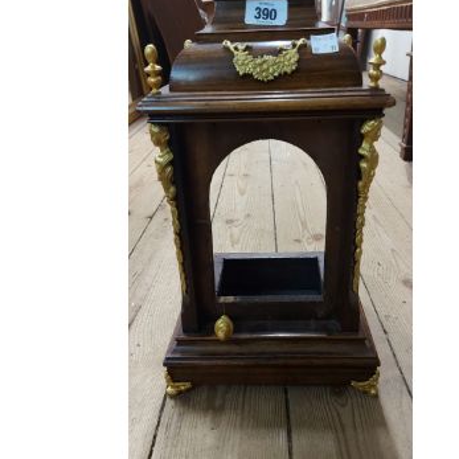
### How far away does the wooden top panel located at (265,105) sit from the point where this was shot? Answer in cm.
That's 69.3 centimeters.

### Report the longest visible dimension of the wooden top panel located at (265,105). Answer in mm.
Approximately 278 millimeters.

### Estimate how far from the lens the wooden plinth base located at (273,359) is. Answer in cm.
That's 81.4 centimeters.

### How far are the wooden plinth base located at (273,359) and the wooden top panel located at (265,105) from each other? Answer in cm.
Roughly 32.6 centimeters in a straight line.

